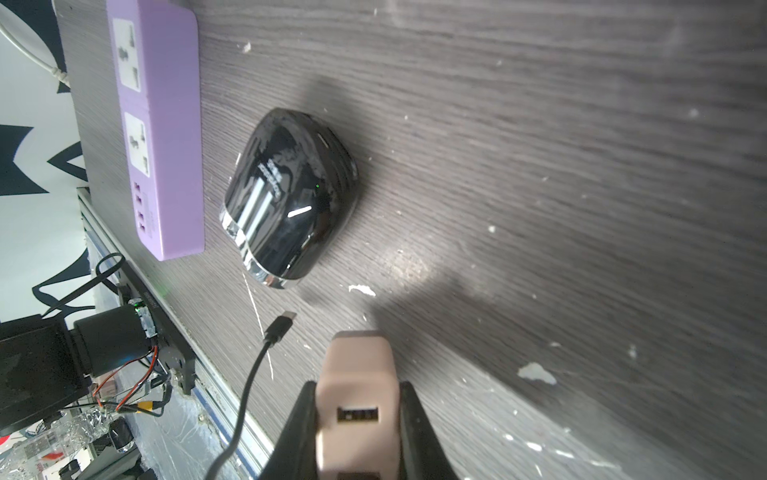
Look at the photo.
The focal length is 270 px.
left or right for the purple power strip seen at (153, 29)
left

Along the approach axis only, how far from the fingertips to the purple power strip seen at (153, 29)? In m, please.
0.119

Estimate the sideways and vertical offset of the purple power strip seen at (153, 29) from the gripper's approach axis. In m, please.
left: 0.122, then up: 0.120

